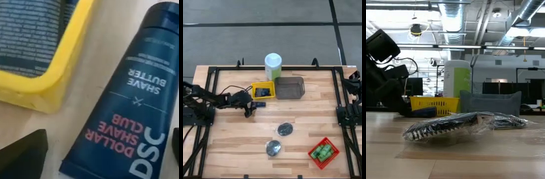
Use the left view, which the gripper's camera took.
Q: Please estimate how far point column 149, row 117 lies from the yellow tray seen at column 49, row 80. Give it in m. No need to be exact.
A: 0.05 meters.
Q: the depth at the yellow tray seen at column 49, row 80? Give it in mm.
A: 86 millimeters.
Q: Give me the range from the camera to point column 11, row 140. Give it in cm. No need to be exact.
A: 11 centimeters.
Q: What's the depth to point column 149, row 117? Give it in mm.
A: 95 millimeters.
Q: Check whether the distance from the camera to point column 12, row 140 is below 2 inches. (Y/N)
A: N.
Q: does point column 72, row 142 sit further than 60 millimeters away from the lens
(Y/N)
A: Y.
